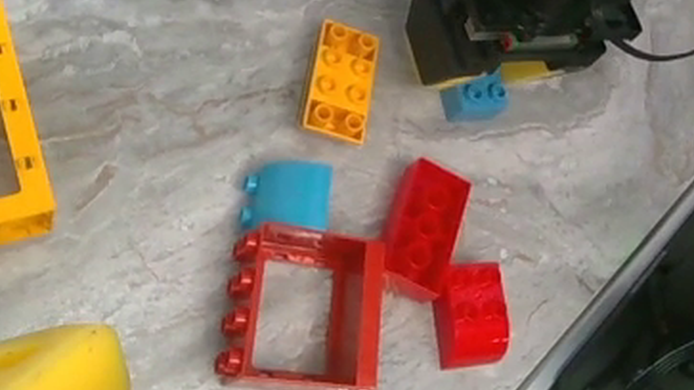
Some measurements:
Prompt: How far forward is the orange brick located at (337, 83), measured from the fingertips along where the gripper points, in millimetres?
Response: approx. 271 mm

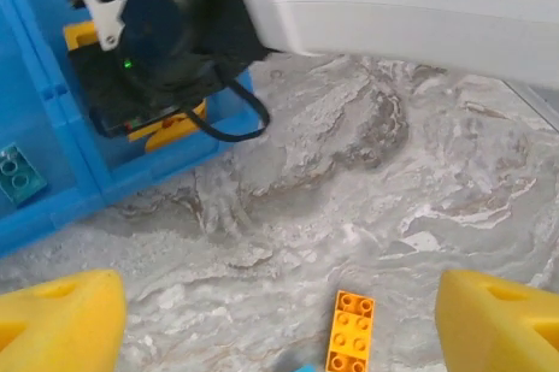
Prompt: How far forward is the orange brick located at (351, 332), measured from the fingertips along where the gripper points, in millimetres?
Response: approx. 198 mm

